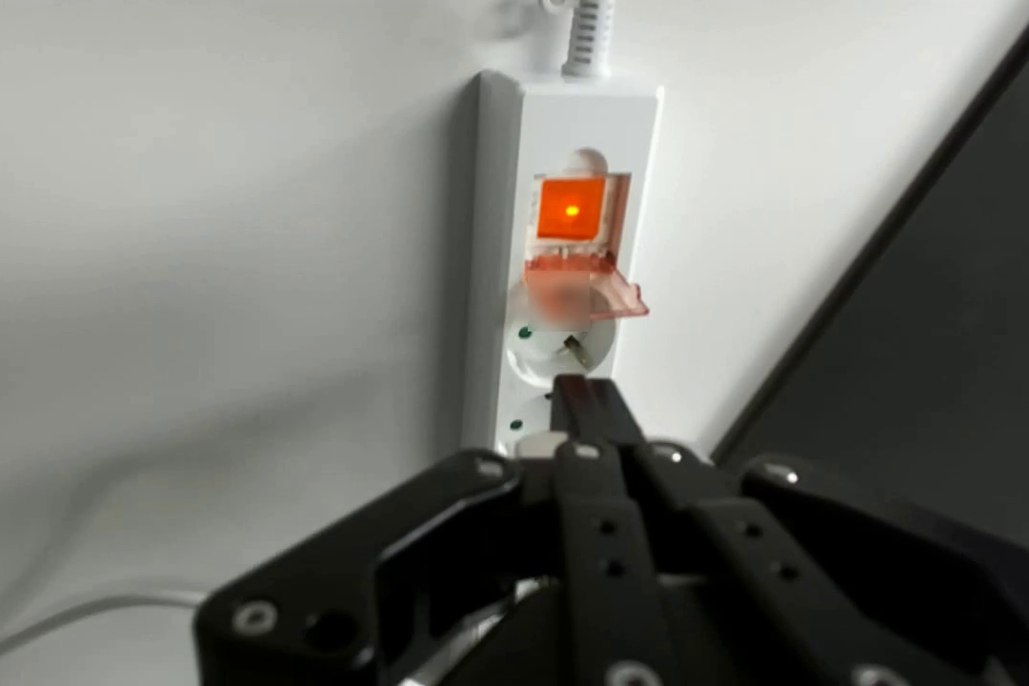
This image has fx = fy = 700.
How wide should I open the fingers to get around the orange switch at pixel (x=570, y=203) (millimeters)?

21 millimeters

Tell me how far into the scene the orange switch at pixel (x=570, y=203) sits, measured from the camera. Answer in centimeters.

23 centimeters

